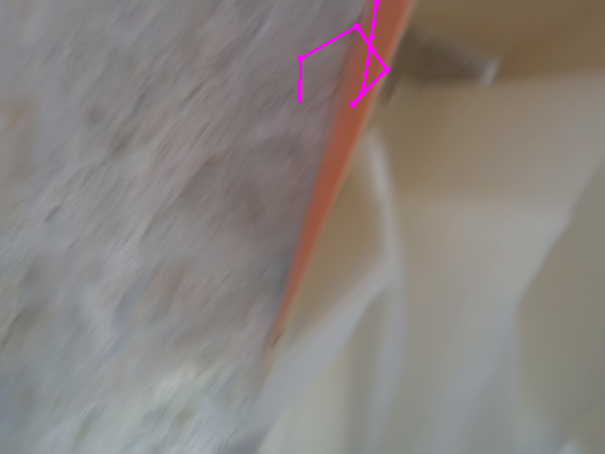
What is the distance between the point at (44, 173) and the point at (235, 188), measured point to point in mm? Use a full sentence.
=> Measured point to point, the point at (44, 173) and the point at (235, 188) are 71 millimeters apart.
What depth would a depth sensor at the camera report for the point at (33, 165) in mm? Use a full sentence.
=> From where the picture was taken, the point at (33, 165) is about 154 millimeters away.
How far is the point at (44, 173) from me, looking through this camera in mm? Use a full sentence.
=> The point at (44, 173) lies at roughly 155 millimeters from the camera.
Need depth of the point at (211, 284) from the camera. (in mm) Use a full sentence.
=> The point at (211, 284) lies at roughly 166 millimeters from the camera.
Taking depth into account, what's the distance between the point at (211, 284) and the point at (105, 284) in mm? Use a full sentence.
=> The vector from the point at (211, 284) to the point at (105, 284) has a length of 41 millimeters.
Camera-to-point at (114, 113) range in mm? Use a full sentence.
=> The camera's distance to the point at (114, 113) comes out to 157 millimeters.
